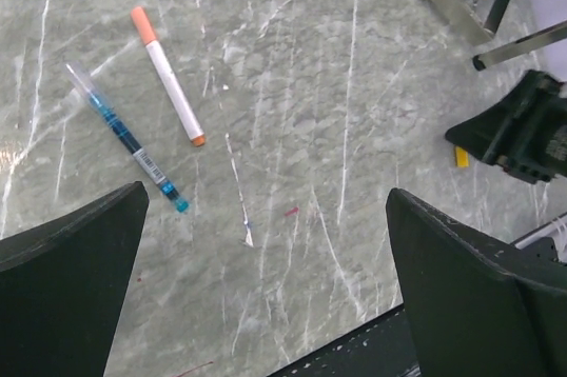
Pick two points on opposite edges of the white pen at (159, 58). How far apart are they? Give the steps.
Real span ≈ 12.4 cm
Edge pixels: (135, 9), (201, 145)
Apparent span = sqrt((201 - 135)^2 + (145 - 9)^2) = 151 px
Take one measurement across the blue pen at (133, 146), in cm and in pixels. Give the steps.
Real span ≈ 14.4 cm
Edge pixels: (68, 63), (183, 211)
Apparent span = sqrt((183 - 68)^2 + (211 - 63)^2) = 187 px
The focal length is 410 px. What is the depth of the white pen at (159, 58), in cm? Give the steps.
Depth = focal length * real span / apparent span = 410 * 12.4 / 151 = 33.7 cm
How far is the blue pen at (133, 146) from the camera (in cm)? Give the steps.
Depth = focal length * real span / apparent span = 410 * 14.4 / 187 = 31.6 cm
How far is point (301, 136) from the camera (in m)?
0.41
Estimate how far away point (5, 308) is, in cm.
7.5
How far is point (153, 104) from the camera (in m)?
0.34
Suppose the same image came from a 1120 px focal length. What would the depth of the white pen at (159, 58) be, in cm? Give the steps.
Depth = focal length * real span / apparent span = 1120 * 12.4 / 151 = 92.0 cm
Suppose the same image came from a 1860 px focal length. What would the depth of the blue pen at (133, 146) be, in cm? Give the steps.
Depth = focal length * real span / apparent span = 1860 * 14.4 / 187 = 143.2 cm
